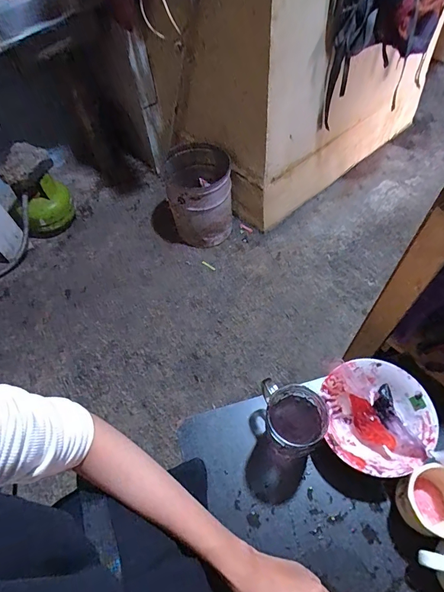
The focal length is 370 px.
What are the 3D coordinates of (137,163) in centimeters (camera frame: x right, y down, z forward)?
(-43.4, -67.6, 188.3)

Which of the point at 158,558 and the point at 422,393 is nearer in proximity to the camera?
the point at 158,558

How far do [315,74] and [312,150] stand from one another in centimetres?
33.7

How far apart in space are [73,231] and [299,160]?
1.073 metres

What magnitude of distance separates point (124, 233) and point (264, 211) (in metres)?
0.643

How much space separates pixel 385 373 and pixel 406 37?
4.034 ft

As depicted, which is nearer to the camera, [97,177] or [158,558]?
[158,558]

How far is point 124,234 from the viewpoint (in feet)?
5.493

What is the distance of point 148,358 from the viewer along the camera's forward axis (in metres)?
1.386

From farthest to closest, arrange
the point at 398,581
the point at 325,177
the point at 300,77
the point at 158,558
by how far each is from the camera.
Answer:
the point at 325,177
the point at 300,77
the point at 398,581
the point at 158,558

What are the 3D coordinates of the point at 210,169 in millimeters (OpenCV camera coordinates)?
(-53, -579, 1680)

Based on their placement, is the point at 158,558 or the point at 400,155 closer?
the point at 158,558

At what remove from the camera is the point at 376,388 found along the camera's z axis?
556 mm

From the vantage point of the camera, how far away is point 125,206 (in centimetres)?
187.0

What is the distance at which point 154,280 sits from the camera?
1.558 meters

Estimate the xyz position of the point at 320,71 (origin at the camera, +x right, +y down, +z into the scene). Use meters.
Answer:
(0.368, -0.838, 1.375)

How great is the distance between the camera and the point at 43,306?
1.478 meters

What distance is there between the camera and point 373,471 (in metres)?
0.472

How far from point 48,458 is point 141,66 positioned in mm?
2286

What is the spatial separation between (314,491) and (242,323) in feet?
3.159

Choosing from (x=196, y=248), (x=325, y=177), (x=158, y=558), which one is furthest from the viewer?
(x=325, y=177)

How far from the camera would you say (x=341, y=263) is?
1601 mm

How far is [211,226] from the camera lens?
63.25 inches
